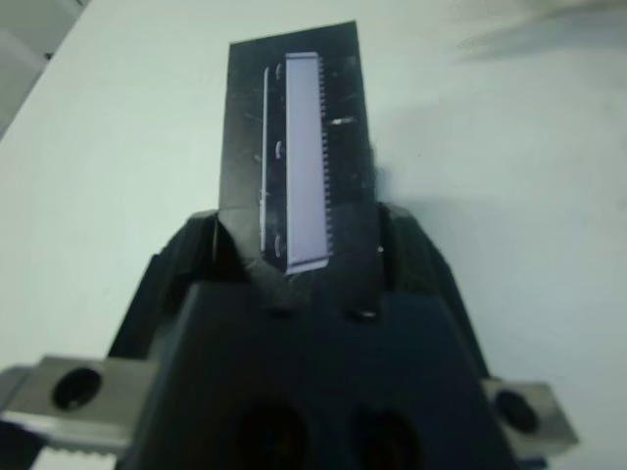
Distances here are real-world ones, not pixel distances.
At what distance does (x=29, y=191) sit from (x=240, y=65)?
43.1cm

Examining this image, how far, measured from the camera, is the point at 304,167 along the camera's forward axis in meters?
0.098

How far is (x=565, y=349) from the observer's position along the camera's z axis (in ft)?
0.467

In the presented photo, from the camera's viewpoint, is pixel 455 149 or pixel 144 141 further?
pixel 144 141

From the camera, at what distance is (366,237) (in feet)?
0.287

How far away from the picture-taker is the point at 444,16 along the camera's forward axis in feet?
0.802

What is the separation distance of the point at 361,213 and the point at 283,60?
0.072 meters

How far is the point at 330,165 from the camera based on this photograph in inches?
3.81

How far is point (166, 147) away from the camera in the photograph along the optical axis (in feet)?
1.042

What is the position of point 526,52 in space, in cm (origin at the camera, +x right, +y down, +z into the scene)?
(16.6, -13.4, 20.4)

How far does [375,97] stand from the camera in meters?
0.243

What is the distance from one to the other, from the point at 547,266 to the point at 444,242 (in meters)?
0.053

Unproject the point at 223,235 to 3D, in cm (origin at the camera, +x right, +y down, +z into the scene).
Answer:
(-2.4, 0.0, 9.6)

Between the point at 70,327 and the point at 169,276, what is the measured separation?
0.891 ft

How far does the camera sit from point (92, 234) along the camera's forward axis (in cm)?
30.5

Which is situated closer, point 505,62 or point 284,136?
point 284,136

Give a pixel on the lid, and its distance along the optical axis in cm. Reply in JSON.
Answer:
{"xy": [299, 147], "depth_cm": 10.1}

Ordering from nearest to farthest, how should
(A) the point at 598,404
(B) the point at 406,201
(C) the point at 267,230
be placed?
(C) the point at 267,230, (A) the point at 598,404, (B) the point at 406,201
